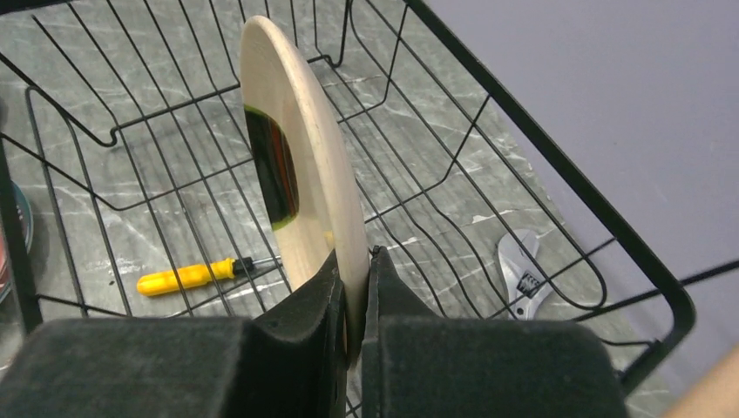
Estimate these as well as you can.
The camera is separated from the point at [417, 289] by 0.357 m.
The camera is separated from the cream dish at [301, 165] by 0.198 m.
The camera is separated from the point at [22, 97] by 0.422 m.
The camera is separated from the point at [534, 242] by 0.378 m.
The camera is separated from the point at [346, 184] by 0.101 m.
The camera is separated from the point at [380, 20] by 0.530 m.
